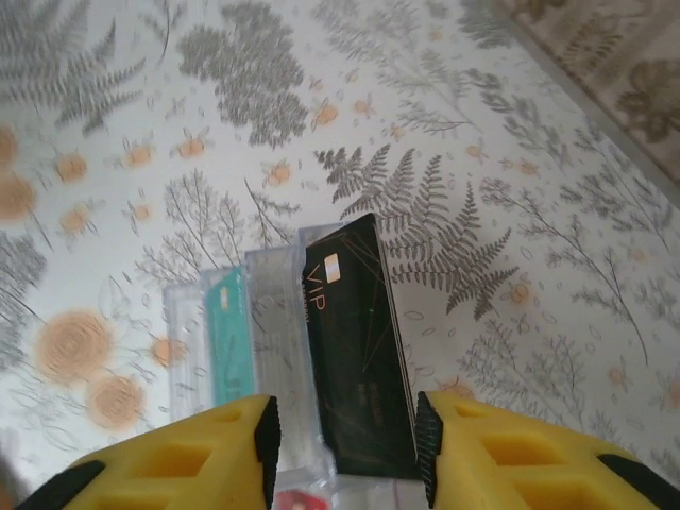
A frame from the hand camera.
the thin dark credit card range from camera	6 inches
